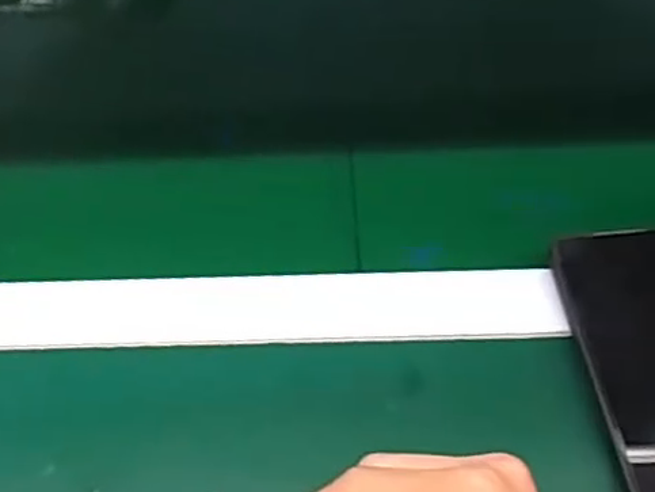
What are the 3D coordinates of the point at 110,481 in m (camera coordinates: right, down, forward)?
(-0.101, 0.107, 0.374)

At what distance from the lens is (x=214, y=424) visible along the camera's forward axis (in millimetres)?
393

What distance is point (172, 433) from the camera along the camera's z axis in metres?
0.388

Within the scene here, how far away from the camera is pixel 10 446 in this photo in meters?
0.384

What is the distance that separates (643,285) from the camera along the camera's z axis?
17.01 inches

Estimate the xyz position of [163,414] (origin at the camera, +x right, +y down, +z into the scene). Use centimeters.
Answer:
(-8.0, 8.0, 39.0)

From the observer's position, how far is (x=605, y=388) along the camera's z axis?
0.390 m

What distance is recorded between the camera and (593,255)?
0.426 meters

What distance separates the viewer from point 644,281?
433mm

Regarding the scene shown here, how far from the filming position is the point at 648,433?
1.254ft

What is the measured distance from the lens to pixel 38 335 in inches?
16.59
